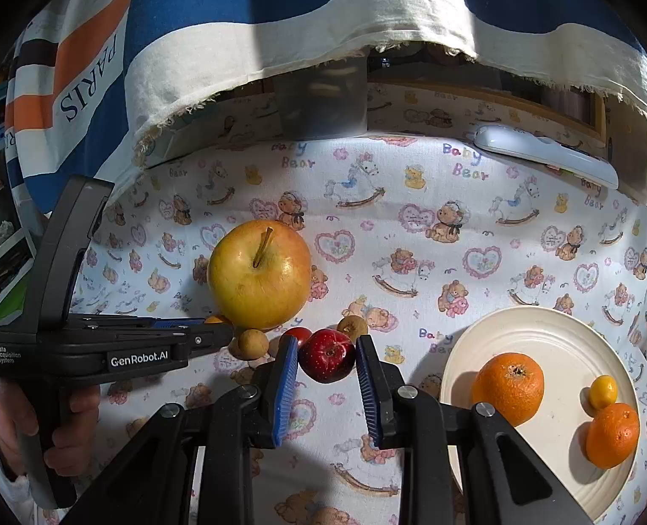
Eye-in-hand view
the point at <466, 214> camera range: 17.8 centimeters
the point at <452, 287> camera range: 21.2 centimeters
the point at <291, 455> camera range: 12.4 centimeters
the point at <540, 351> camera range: 15.0 centimeters
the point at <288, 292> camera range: 18.1 centimeters
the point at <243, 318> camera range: 18.2 centimeters
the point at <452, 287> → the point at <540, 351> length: 10.4 centimeters
